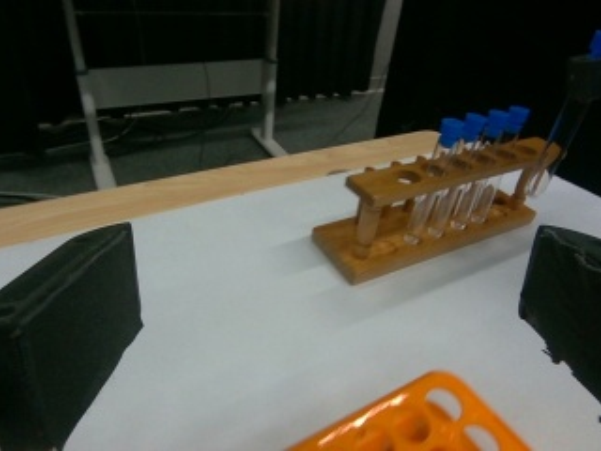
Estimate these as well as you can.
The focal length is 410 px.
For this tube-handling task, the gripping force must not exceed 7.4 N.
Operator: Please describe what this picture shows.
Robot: The picture shows a wooden rack holding capped test tubes on a white tabletop, with part of an orange plastic holder in the foreground and dark gripper fingers at the sides.
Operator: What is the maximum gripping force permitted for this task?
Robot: The maximum permitted gripping force is 7.4 N.
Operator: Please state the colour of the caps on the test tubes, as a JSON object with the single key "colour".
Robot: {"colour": "blue"}
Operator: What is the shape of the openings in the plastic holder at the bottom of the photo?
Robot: Round holes
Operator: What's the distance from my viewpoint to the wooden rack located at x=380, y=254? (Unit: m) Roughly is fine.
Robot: roughly 0.35 meters
